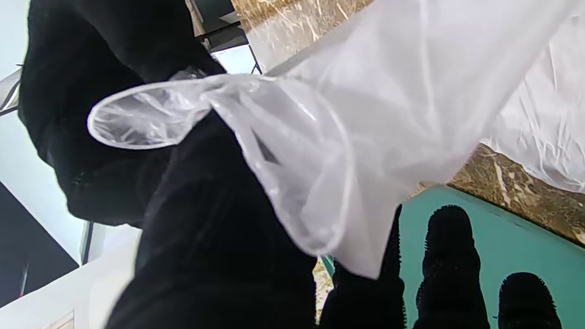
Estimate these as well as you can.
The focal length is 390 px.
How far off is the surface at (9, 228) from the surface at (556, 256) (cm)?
around 352.1 cm
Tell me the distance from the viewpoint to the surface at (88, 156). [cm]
around 16.0 cm
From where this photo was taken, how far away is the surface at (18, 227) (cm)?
around 304.3 cm
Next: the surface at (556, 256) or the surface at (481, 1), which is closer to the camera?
the surface at (481, 1)
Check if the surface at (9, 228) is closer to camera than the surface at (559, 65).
no
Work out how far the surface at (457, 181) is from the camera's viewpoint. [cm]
around 35.3 cm
